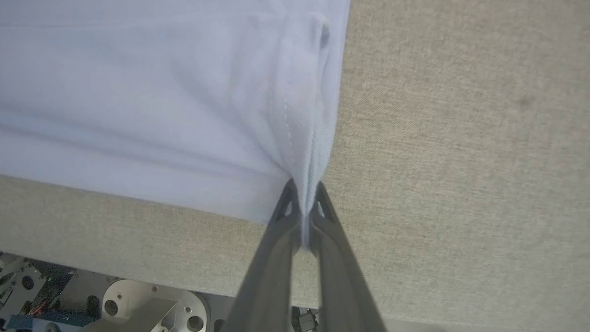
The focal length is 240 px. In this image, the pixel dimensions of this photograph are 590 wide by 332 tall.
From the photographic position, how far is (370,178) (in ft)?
0.456

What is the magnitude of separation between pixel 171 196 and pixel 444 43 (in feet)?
0.599

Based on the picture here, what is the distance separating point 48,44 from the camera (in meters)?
0.130

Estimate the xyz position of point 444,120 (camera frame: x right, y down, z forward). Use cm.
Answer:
(8.5, -2.6, 13.2)

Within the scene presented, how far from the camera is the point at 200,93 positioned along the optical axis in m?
0.131

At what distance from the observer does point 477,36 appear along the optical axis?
0.127 meters

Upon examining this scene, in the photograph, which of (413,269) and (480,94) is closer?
(480,94)

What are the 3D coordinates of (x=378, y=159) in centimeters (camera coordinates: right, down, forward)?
(4.9, -0.4, 13.7)

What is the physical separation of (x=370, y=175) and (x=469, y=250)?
0.081m

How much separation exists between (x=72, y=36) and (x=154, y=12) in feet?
0.169

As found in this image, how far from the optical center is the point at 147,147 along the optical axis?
139mm

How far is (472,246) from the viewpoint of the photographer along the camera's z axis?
0.145 meters

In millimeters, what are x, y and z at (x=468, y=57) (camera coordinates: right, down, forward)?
(97, -61, 128)

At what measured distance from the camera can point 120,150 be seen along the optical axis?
14.3 centimetres

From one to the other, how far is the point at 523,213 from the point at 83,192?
0.925 ft

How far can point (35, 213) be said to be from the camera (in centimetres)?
16.0

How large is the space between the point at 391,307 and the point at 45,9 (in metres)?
0.281

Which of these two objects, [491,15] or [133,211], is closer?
[491,15]

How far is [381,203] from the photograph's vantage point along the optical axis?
0.465 ft

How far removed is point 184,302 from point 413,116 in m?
0.435

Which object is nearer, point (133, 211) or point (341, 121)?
point (341, 121)
